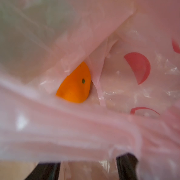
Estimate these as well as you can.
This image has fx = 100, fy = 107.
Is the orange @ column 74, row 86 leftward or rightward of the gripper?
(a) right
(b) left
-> (b) left
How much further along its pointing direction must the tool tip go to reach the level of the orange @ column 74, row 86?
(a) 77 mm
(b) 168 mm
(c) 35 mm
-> (a) 77 mm
